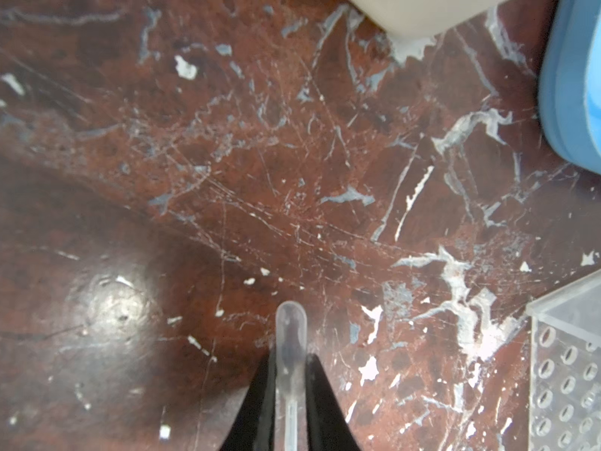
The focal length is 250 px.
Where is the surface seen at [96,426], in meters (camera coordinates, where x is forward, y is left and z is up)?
(0.081, 0.068, -0.062)

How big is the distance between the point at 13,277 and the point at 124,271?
0.090 feet

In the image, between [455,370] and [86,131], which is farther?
[455,370]

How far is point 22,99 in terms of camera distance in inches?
2.45

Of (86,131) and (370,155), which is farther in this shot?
(370,155)

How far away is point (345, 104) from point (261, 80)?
1.18 inches

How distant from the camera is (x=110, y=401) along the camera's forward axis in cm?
8.1

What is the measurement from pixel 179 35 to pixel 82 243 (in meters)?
0.063

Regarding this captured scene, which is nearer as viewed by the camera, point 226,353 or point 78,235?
point 78,235

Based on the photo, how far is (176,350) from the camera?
0.085m

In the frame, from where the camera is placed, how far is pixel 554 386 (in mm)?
153

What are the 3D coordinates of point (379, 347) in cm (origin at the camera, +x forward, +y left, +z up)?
(11.3, -3.4, -5.0)

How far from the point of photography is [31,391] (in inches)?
2.89

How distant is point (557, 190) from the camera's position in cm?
13.2

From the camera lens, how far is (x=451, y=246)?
116 mm

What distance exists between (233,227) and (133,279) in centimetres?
3.4

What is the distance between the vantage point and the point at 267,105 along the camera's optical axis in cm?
8.1

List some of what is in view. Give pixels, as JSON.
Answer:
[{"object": "thin clear rod", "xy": [290, 327]}]
